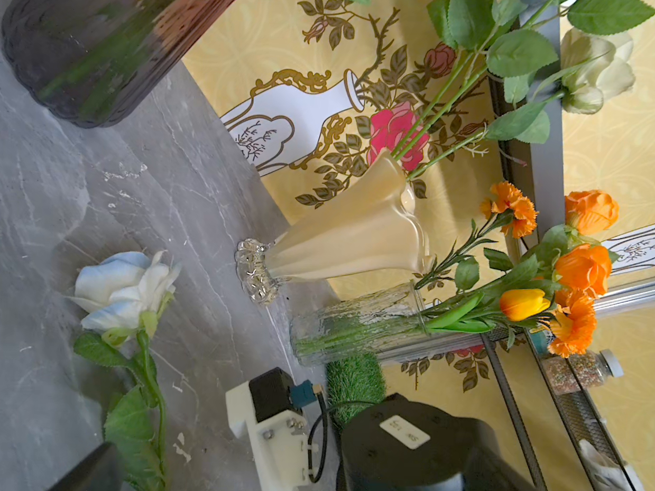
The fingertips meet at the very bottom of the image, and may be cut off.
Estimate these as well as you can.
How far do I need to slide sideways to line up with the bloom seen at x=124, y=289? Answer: Left by 11.0 cm.
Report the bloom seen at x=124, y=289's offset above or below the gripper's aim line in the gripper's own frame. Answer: Down by 3.5 cm.
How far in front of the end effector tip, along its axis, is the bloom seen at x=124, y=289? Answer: 14.4 cm.
